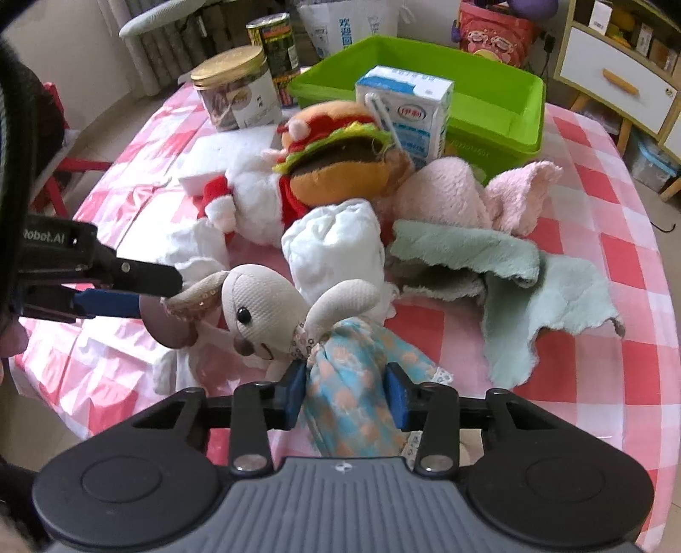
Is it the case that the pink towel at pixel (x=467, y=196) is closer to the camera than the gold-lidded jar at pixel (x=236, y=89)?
Yes
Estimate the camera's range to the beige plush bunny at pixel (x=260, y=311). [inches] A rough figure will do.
6 in
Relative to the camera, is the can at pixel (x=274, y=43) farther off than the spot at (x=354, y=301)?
Yes
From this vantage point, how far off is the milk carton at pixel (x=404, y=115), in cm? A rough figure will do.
19 cm
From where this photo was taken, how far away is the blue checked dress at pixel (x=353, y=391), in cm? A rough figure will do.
11 cm
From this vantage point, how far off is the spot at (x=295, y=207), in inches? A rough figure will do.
8 in
